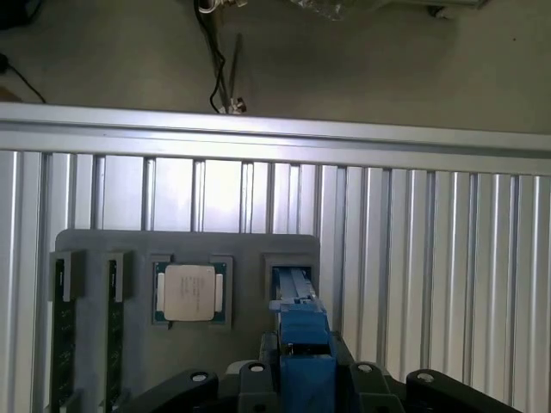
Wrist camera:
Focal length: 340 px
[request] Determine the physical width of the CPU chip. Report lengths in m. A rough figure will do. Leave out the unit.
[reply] 0.04
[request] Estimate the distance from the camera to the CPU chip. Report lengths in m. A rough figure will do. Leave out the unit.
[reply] 0.25
